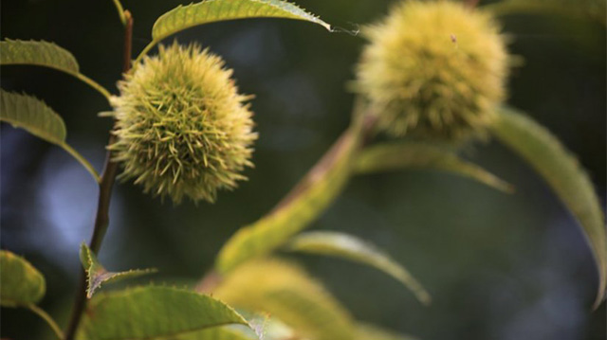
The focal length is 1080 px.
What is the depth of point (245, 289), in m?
0.57
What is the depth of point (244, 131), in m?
0.38
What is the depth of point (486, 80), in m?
0.52
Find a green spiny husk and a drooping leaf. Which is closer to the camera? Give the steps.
Green spiny husk: pixel (183, 124), depth ≈ 36.5 cm
Drooping leaf: pixel (559, 179), depth ≈ 53.3 cm
Compare the depths: 36.5 < 53.3
Closer to the camera: green spiny husk
